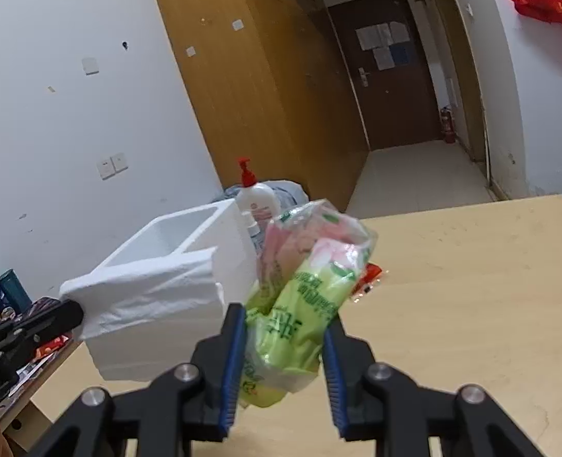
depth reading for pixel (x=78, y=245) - 1.14m
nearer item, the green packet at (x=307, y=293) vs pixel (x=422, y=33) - the green packet at (x=307, y=293)
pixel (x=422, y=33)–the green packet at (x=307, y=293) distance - 4.22m
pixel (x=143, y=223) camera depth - 1.48m
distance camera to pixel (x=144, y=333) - 0.17m
